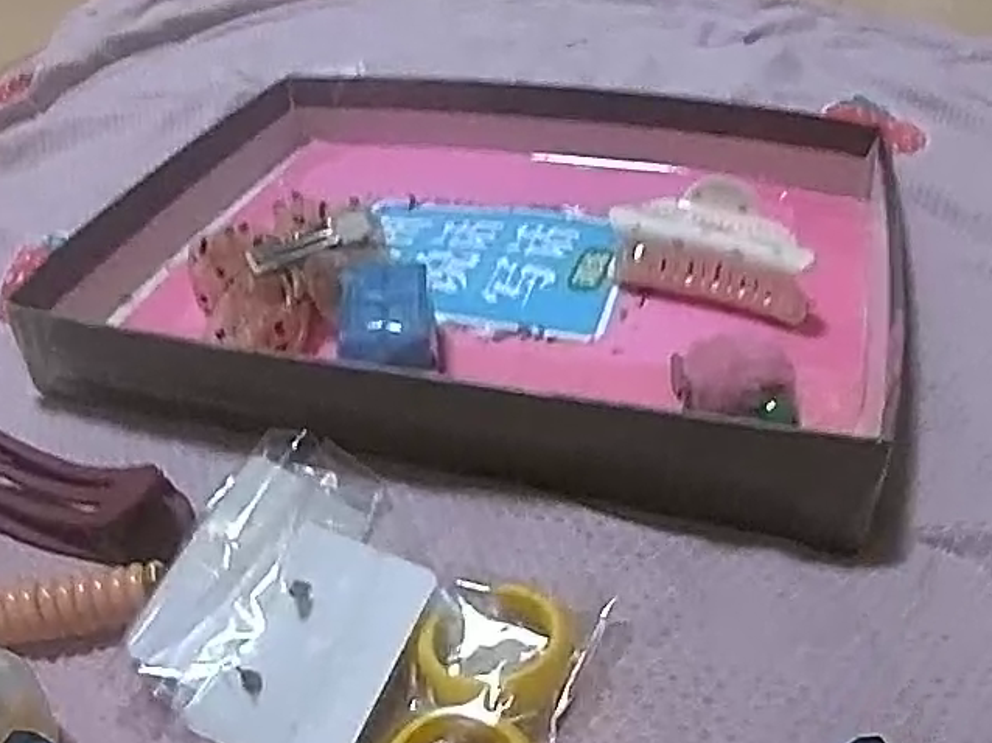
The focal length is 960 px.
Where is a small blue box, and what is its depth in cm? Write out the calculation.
Location: (389, 322)
Opposite edges: (341, 309), (434, 317)
Size in the image = √((434 - 341)² + (317 - 309)²) = 93 px
Real size ≈ 3.1 cm
Depth = focal length · real size / size in the image = 960 · 3.1 / 93 = 32.0 cm
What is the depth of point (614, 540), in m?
0.259
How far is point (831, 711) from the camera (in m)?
0.214
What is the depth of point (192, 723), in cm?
21.6
